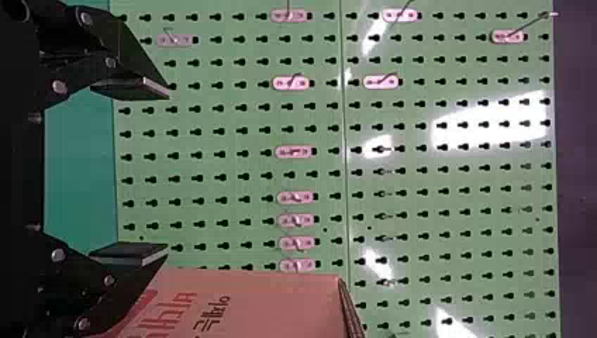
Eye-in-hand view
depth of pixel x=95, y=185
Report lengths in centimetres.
65.3cm
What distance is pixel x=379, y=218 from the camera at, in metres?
0.698m
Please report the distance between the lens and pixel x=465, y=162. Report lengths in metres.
0.689m
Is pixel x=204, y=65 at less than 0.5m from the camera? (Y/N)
N
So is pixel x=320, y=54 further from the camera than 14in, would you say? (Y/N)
Y
